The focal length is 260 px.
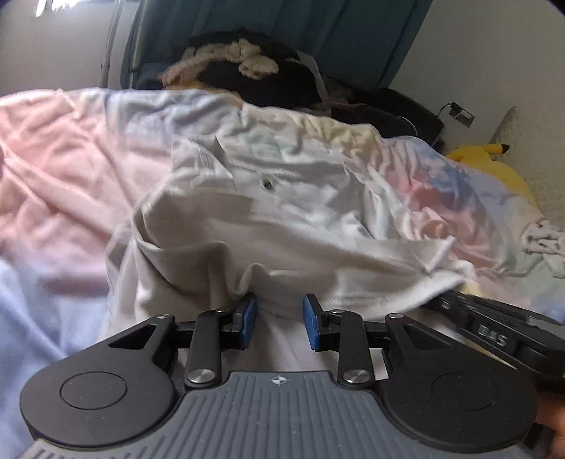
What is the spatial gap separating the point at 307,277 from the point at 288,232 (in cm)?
2.7

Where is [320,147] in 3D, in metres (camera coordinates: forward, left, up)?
(0.445, -0.073, 0.156)

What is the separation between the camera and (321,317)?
0.10 meters

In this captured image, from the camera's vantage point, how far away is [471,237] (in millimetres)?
434

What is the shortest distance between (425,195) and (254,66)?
891 mm

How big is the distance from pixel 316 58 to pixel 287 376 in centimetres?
168.3

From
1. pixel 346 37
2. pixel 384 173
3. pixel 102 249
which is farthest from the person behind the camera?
pixel 346 37

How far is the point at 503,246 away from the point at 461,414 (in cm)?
65.5

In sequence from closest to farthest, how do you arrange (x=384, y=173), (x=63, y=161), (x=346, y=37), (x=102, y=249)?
(x=102, y=249) < (x=63, y=161) < (x=384, y=173) < (x=346, y=37)

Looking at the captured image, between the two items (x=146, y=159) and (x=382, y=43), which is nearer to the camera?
(x=146, y=159)

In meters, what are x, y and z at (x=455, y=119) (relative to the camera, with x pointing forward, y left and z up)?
(1.206, -1.046, 0.692)

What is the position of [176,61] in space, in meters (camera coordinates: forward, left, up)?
(1.038, 0.515, 0.870)

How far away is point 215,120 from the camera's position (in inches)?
14.41

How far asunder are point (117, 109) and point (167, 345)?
0.35 m

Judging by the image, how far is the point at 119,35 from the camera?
28.83 inches

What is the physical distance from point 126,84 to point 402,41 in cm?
176.3

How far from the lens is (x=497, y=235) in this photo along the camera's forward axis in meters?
0.49

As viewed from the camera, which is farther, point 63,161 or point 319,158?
point 319,158

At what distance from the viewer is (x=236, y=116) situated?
0.40 m

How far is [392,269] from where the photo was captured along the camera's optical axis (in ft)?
0.54

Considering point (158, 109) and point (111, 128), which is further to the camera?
point (158, 109)

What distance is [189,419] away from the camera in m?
0.04

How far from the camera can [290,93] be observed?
3.313 feet
